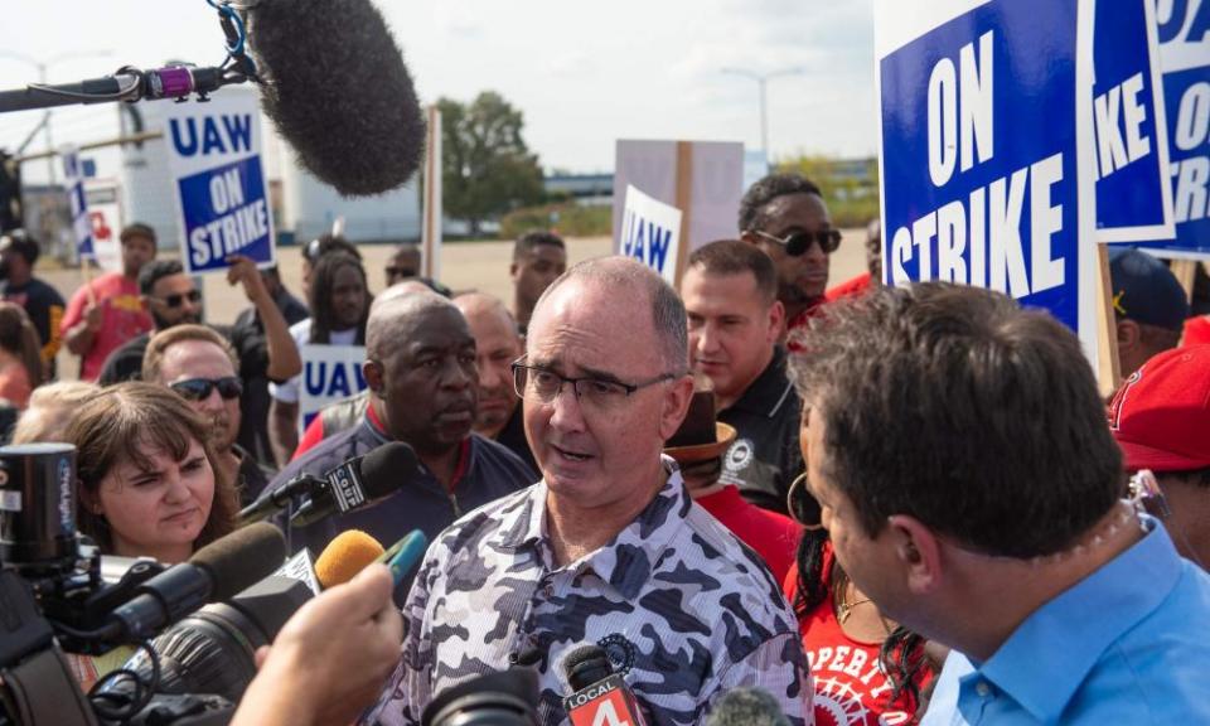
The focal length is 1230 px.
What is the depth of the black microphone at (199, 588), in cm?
156.9
